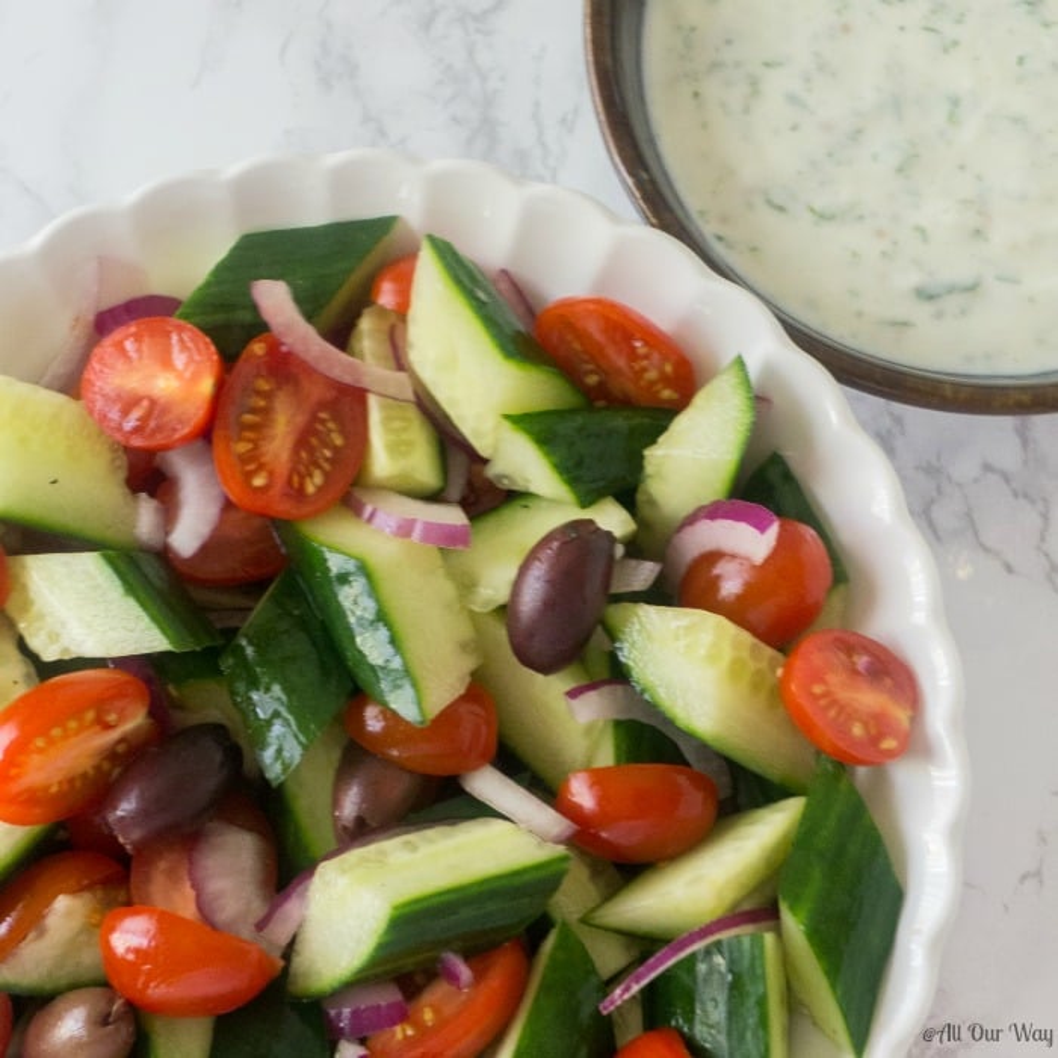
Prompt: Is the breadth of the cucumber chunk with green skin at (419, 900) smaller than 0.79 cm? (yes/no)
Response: no

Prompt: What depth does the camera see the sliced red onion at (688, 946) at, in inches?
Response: 12.1 in

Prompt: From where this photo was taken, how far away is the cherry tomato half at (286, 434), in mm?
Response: 320 mm

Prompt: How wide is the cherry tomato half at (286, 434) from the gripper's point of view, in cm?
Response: 2.4 cm

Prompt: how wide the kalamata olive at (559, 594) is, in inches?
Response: 0.5 in

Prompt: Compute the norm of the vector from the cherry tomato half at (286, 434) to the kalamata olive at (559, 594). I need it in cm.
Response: 5.1 cm

